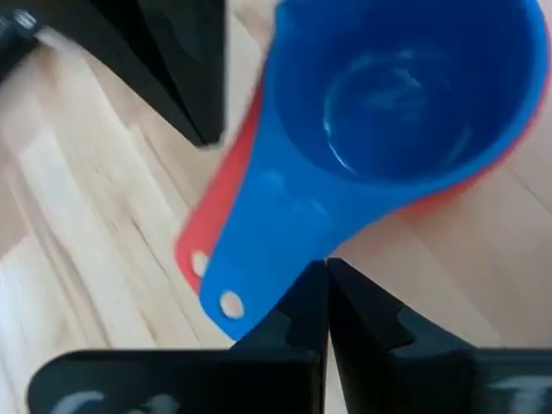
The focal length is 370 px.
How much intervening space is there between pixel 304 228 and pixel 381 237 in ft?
0.210

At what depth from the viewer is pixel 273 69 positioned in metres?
0.116

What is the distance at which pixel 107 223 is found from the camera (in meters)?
0.209

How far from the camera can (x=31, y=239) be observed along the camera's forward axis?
0.747 ft

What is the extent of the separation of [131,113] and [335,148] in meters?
0.132

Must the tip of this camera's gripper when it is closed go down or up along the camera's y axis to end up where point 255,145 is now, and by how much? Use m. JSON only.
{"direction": "up", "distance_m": 0.038}

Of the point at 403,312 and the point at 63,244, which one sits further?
the point at 63,244

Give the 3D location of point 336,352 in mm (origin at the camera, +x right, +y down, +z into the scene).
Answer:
(15, 36, 91)

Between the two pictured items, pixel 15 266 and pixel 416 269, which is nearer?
pixel 416 269

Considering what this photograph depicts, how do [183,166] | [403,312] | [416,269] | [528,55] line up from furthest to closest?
[183,166], [416,269], [528,55], [403,312]

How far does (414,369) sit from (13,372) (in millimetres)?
248

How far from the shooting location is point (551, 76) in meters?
0.144

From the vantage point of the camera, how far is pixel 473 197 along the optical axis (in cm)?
14.6

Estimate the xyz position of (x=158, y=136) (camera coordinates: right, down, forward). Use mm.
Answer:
(-65, -39, 207)

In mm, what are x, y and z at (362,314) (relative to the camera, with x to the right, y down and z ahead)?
(16, 20, 70)

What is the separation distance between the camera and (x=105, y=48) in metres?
0.100

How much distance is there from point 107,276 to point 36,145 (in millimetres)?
105

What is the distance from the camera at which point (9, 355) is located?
0.217 m

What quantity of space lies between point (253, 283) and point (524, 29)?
0.328 feet

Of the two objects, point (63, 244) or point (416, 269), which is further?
point (63, 244)

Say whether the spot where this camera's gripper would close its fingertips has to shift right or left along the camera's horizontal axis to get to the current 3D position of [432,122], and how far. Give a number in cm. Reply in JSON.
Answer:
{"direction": "right", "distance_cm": 4.3}

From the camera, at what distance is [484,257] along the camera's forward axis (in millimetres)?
141

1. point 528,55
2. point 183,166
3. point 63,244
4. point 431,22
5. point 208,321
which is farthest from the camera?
point 63,244

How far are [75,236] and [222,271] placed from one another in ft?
0.458

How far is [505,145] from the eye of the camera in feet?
0.305

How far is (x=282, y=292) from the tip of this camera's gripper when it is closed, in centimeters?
1.3

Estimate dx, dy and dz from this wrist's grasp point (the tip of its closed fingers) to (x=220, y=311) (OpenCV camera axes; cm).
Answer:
(-3.2, 1.3, 0.9)
